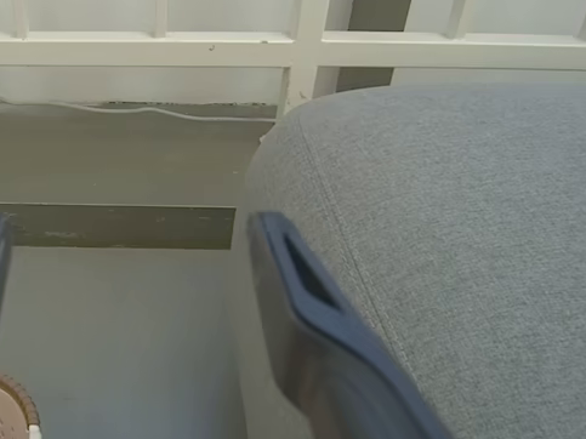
**If you measured from the camera, would the spot at pixel (102,329) or the spot at pixel (508,221) be closer?**
the spot at pixel (508,221)

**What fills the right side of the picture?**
Grey fabric upholstery, like a sofa or cushion

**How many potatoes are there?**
None

**What is the depth value of the white railing at pixel (10,50)?**
0.748 meters

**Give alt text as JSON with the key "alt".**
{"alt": "Wrist-camera view of a dark gripper finger beside a grey fabric-covered seat, with a white railing behind"}

**Estimate depth: the spot at pixel (512,368).**
0.295 meters

